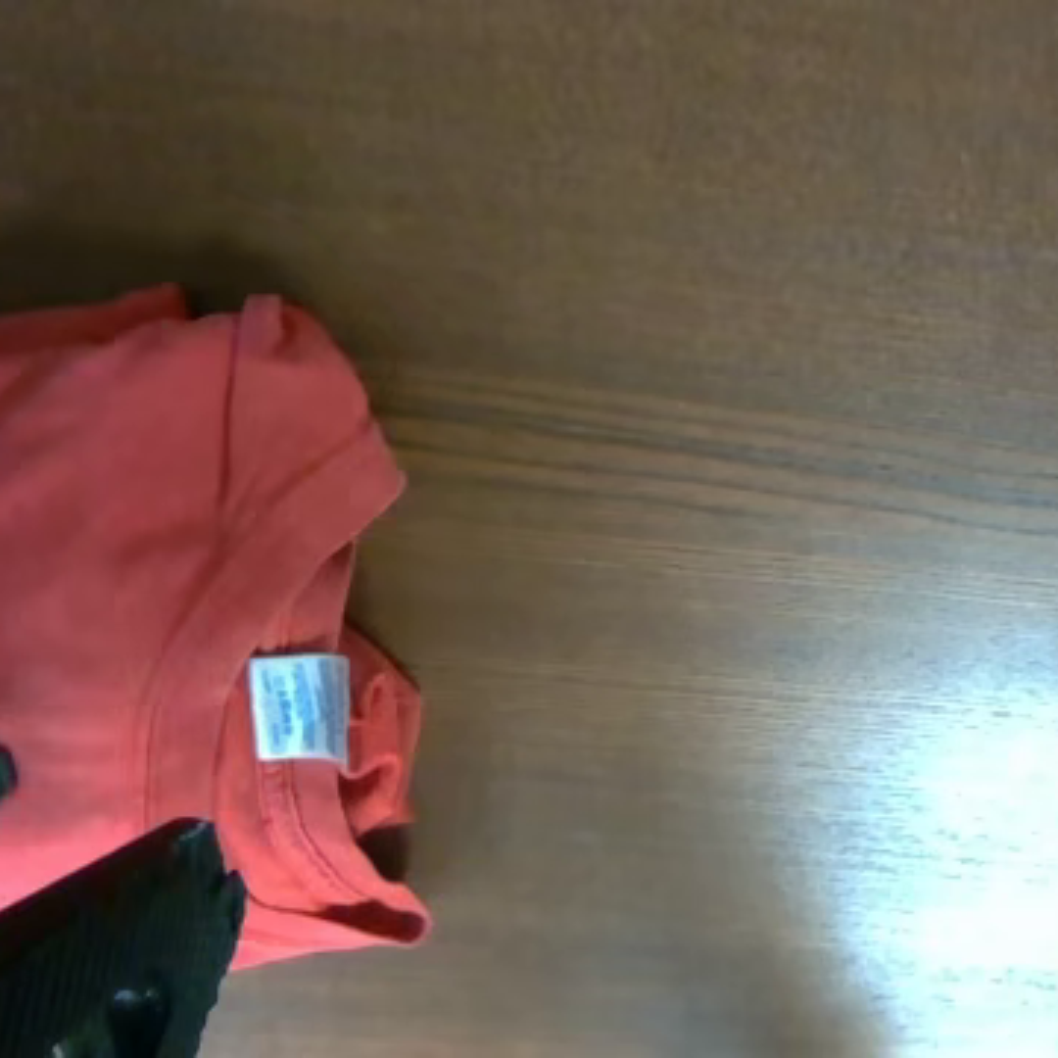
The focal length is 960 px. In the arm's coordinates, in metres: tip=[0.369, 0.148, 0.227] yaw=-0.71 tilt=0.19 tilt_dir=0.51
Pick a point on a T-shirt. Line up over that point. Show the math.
T-shirt: pixel (63, 489)
Where the gripper would land: (627, 459)
Gap right in the picture ≈ -0.167 m
Gap up in the picture ≈ 0.000 m
Picture right, in the arm's axes = (cos(yaw), sin(yaw)) = (cos(-0.71), sin(-0.71)) = (0.758, -0.652)
Picture up, in the arm's axes = (-sin(yaw), cos(yaw)) = (0.652, 0.758)
Move = gap right * picture right + gap up * picture up = -0.167 * (0.758, -0.652) + 0.000 * (0.652, 0.758) = (-0.127, 0.109) m
Goal = tip + move = (0.369, 0.148) + (-0.127, 0.109) = (0.242, 0.257) m
Length of the move = sqrt((-0.127)^2 + 0.109^2) = 0.167 m
Lined up before the move (within 0.02 m)? 0.167 >= 0.02, so no
